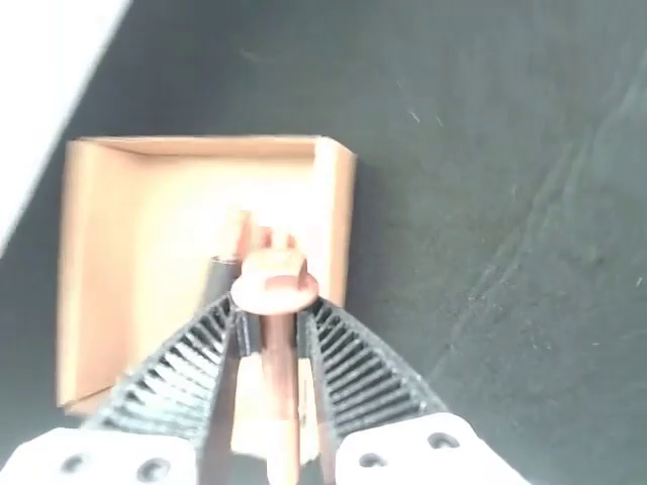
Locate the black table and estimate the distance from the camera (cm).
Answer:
(506, 202), 22.7 cm

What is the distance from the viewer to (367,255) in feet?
0.795

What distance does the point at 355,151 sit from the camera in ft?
0.812

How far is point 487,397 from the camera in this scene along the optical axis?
0.223 m

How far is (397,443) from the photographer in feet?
0.256

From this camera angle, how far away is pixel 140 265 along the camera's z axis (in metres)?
0.297

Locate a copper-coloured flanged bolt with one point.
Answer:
(275,282)

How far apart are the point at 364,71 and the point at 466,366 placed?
0.162 m

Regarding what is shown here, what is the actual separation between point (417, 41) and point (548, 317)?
154 mm

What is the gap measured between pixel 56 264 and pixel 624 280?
33.9 cm

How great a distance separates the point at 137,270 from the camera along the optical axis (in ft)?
0.973

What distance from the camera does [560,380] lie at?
0.708 feet

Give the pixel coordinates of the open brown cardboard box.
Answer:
(201, 148)

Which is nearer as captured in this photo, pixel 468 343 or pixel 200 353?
pixel 200 353

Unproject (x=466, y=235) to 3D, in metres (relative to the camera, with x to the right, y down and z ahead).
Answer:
(0.077, 0.001, 0.230)

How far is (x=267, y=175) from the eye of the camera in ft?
0.907

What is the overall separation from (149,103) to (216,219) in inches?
3.30

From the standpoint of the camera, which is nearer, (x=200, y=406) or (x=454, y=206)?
(x=200, y=406)

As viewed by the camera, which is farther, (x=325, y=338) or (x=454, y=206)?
(x=454, y=206)

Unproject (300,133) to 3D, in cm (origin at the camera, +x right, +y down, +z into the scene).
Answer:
(-0.7, -5.6, 25.6)
